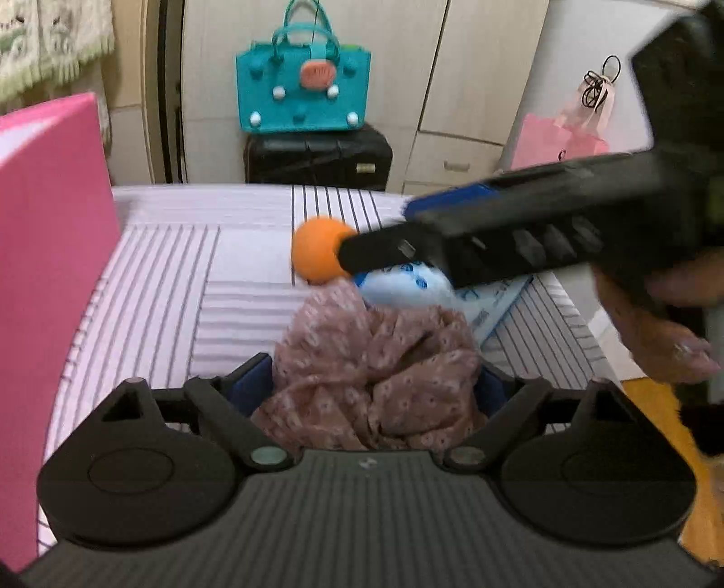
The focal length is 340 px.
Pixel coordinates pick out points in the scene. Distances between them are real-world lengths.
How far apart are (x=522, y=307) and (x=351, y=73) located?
2.109 feet

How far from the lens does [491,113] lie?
3.061 feet

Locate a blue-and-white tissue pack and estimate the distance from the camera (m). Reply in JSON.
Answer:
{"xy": [407, 285], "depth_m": 0.187}

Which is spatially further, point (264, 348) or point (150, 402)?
point (264, 348)

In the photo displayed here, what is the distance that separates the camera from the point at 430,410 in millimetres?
104

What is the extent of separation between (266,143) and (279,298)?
59.8cm

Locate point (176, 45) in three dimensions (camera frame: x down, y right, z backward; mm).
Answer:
(-722, -582, -731)

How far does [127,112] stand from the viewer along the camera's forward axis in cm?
75.9

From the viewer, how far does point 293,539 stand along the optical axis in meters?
0.036

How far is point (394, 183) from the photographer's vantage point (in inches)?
42.04

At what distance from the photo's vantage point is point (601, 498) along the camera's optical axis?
0.120 ft

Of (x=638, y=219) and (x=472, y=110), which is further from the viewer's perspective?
(x=472, y=110)

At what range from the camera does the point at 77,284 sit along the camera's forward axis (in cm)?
14.0

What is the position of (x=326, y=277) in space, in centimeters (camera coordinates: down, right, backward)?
(-0.1, -2.2, -19.4)

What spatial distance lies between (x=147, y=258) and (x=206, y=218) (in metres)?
0.057

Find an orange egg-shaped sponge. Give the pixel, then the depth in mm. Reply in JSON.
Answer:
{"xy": [315, 253], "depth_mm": 187}

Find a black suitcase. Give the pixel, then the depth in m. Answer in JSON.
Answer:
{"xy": [317, 158], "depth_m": 0.713}

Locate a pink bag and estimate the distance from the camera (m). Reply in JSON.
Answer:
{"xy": [561, 140], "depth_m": 0.701}

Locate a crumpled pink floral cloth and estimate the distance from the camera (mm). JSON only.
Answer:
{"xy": [376, 362], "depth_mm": 125}

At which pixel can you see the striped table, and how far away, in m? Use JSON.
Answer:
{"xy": [159, 281], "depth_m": 0.180}

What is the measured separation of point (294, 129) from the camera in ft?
2.308

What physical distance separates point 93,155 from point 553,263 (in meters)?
0.233
